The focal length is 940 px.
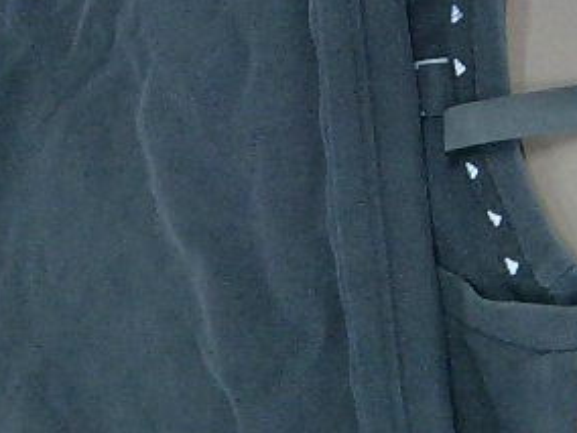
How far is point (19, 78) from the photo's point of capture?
511 millimetres

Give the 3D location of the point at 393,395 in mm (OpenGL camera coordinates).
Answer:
(40, -68, -363)

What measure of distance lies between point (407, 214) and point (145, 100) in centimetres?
15.7

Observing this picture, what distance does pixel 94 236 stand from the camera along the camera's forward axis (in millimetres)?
475

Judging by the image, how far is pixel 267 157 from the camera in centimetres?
40.9

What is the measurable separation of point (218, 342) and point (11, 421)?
6.36 inches

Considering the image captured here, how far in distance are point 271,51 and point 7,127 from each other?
0.186m

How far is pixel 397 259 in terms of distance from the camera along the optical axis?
36.2 cm

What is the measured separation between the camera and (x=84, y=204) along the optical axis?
18.87 inches

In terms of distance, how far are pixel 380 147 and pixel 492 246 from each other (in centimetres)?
5.8

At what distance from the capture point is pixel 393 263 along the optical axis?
36.3cm

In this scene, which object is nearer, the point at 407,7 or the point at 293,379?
the point at 407,7

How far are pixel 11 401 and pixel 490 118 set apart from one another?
0.316m

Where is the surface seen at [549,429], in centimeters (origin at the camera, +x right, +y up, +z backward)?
(9.1, -7.4, -33.3)

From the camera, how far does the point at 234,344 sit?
0.418m

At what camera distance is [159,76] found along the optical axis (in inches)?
17.59

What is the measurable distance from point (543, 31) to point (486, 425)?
5.68 inches

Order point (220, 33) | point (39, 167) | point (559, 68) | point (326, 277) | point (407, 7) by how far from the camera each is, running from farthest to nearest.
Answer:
point (39, 167) → point (220, 33) → point (326, 277) → point (407, 7) → point (559, 68)

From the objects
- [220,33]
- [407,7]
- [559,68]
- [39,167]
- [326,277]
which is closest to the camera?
[559,68]

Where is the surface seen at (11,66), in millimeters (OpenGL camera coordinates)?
(-154, 83, -514)

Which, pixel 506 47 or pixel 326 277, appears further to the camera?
pixel 326 277

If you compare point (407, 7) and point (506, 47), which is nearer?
point (506, 47)

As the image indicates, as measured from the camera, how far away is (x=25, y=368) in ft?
1.673
